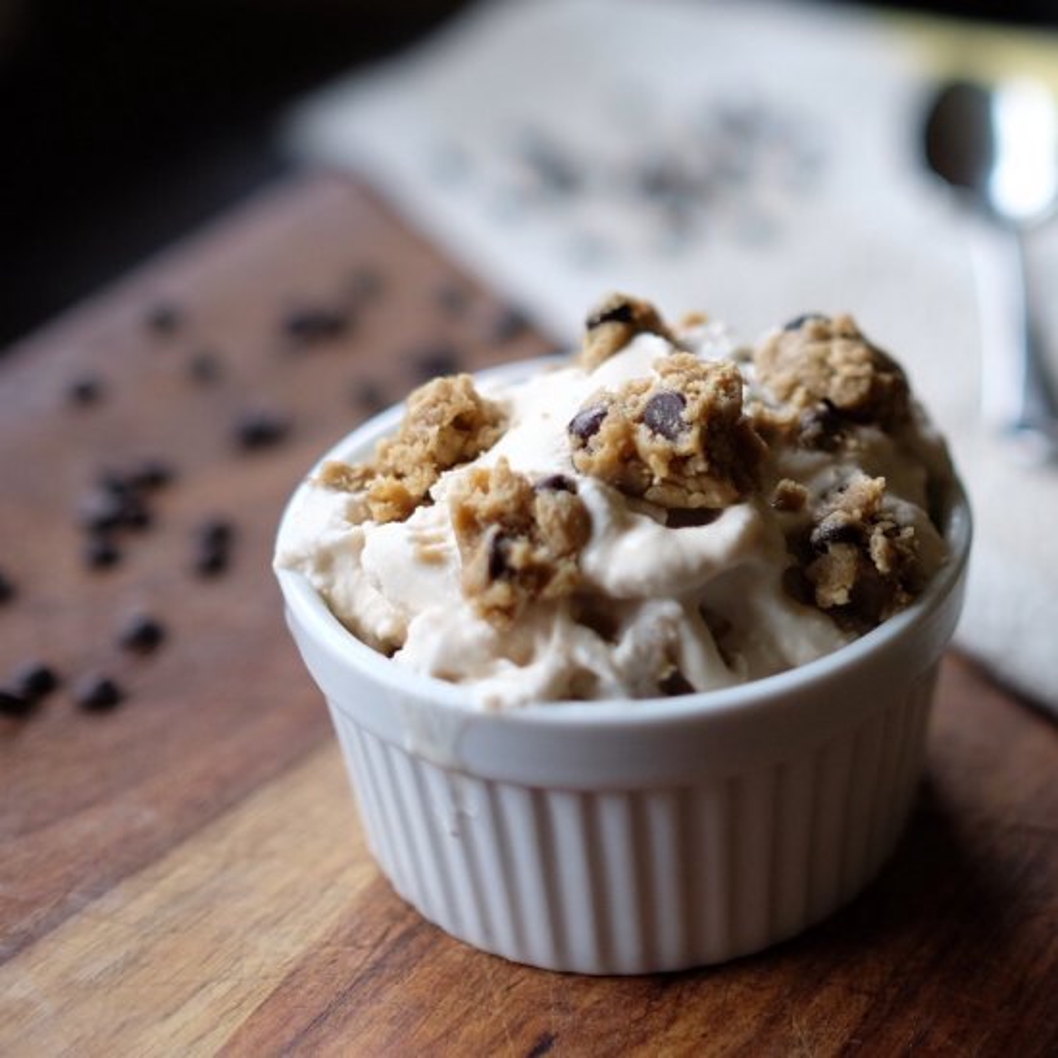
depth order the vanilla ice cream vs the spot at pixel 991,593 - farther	the spot at pixel 991,593
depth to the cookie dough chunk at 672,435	29.5 cm
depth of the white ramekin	29.6 cm
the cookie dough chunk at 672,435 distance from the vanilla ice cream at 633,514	1.2 cm
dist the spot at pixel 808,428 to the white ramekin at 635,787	5.6 cm
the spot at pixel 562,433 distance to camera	30.8 cm
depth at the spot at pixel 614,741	29.0 cm
